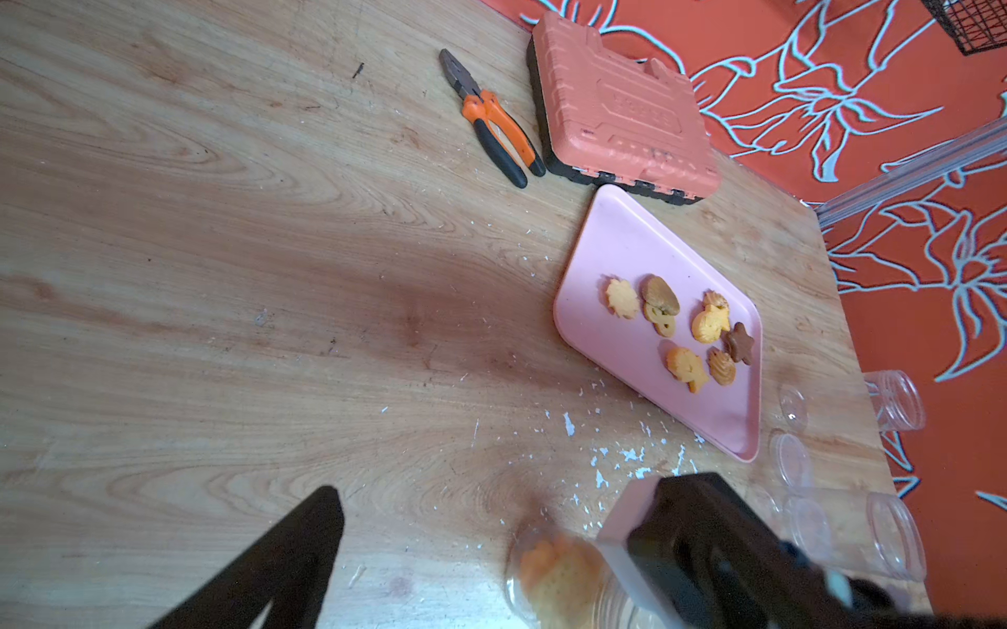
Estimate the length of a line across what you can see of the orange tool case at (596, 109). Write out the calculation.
Real size ~ 26.5 cm
Endpoints: (531, 84), (713, 156)
Size in the image = sqrt((713 - 531)**2 + (156 - 84)**2) = 196 px
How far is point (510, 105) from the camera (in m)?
0.425
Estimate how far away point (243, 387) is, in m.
0.231
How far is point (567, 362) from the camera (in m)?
0.350
